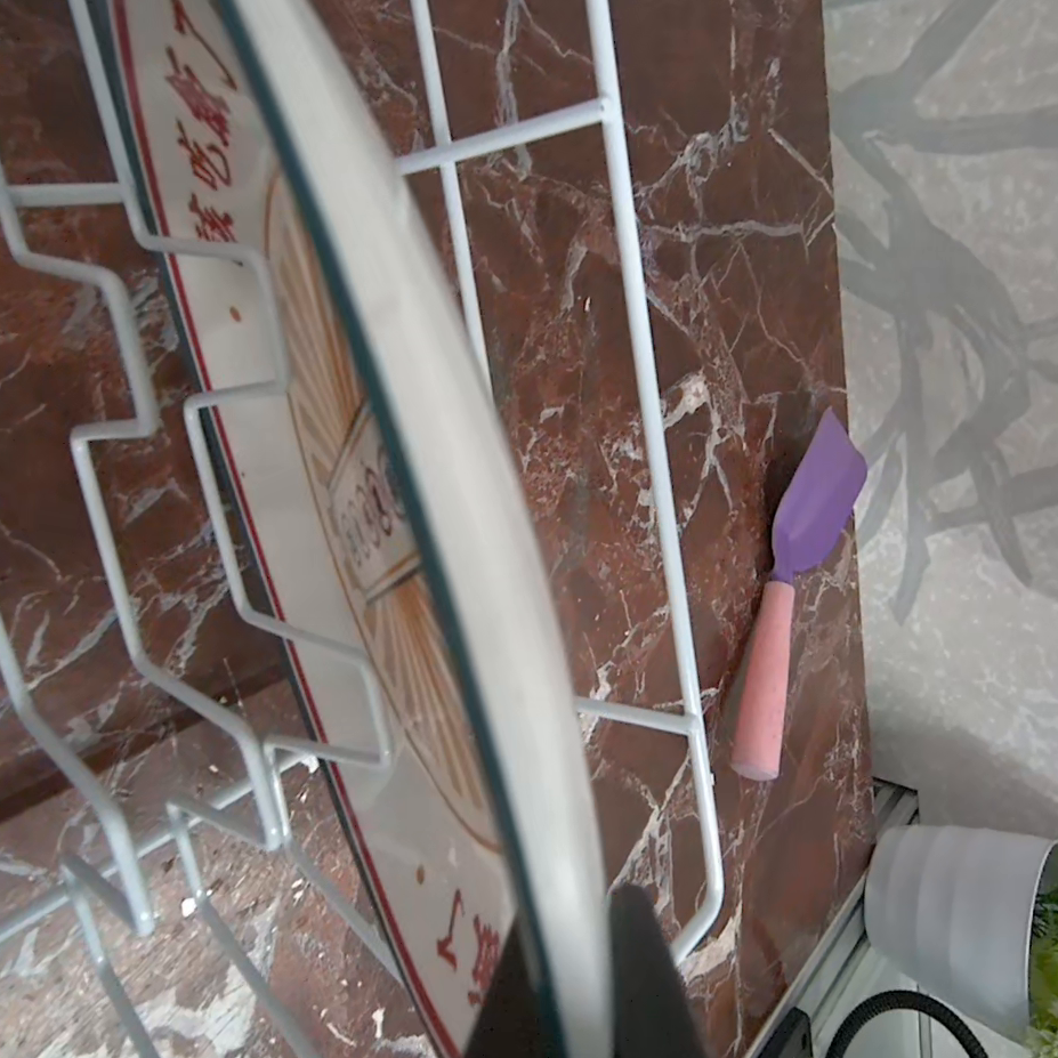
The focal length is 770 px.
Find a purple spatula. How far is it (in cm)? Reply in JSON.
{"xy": [830, 476], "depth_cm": 46.6}
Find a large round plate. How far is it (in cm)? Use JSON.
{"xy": [479, 689], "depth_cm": 6.0}
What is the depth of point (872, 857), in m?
0.596
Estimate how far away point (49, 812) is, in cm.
19.6
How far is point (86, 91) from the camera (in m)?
0.193
